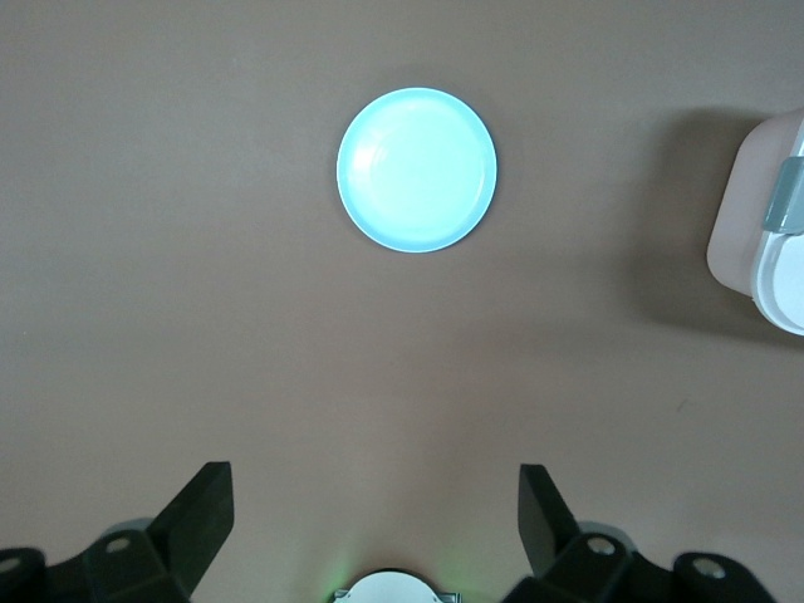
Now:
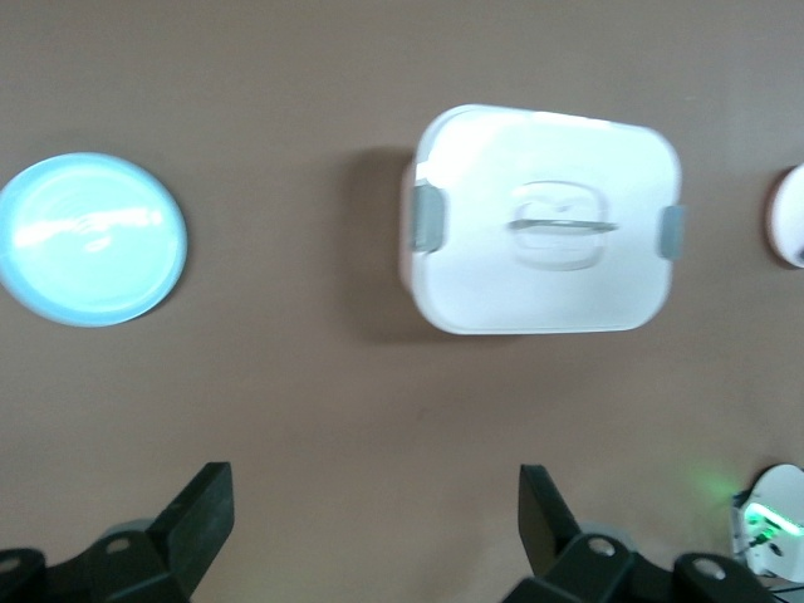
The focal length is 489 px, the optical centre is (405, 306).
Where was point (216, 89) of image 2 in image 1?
[557, 30]
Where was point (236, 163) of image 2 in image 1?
[559, 111]
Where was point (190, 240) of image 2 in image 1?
[497, 184]
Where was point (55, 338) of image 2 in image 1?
[364, 256]
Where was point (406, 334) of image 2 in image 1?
[690, 320]
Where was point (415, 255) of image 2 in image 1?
[767, 236]
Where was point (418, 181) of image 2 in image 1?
[800, 152]
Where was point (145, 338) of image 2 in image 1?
[435, 271]
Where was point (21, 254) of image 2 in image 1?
[356, 176]
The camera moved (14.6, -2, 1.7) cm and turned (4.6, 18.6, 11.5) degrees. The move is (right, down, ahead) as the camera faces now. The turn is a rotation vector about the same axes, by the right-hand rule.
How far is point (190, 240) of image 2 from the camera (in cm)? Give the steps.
Match in image 1: (497, 184)
Lens distortion: small
With the camera's turn undone = (497, 184) rotated by (-4.6, -18.6, -11.5) degrees = (316, 225)
Disparity in x = 316 − 190 = 126 px
Pixels from centre = 316 − 405 = -89 px
Depth = (focal length × move right − pixels from centre × move ahead) ÷ disparity = (489 × 14.6 − (-89) × 1.7) ÷ 126 = (7139.4 − (-151.3)) ÷ 126 = 7290.7 ÷ 126 = 57.9 cm
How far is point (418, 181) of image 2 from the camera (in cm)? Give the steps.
Match in image 1: (800, 152)
Lens distortion: small
With the camera's turn undone = (800, 152) rotated by (-4.6, -18.6, -11.5) degrees = (555, 168)
Disparity in x = 555 − 418 = 137 px
Pixels from centre = 555 − 405 = 150 px
Depth = (focal length × move right − pixels from centre × move ahead) ÷ disparity = (489 × 14.6 − 150 × 1.7) ÷ 137 = (7139.4 − 255) ÷ 137 = 6884.4 ÷ 137 = 50.3 cm
